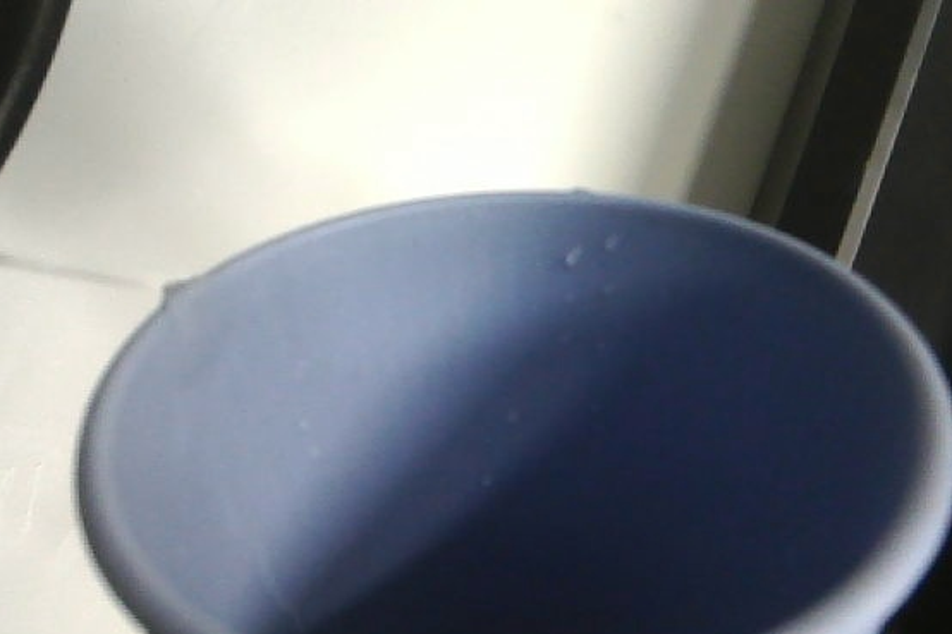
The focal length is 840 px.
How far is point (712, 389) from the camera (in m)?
0.12
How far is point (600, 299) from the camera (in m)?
0.13
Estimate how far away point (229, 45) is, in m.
0.34
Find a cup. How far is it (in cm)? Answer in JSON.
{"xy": [524, 507], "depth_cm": 13.8}
